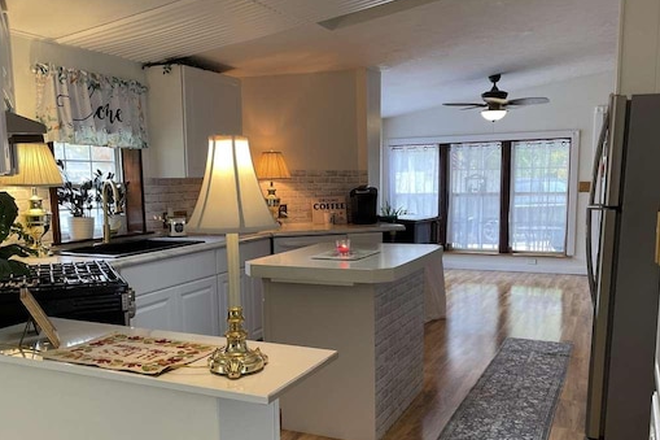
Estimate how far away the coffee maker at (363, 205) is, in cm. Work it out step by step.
Opposite edges: (363, 185), (363, 224)
Actual span ~ 37.6 cm
Apparent span = 224 - 185 = 39 px
Focal length ~ 590 px
Distance = focal length * actual span / apparent span = 590 * 37.6 / 39 = 568.8 cm
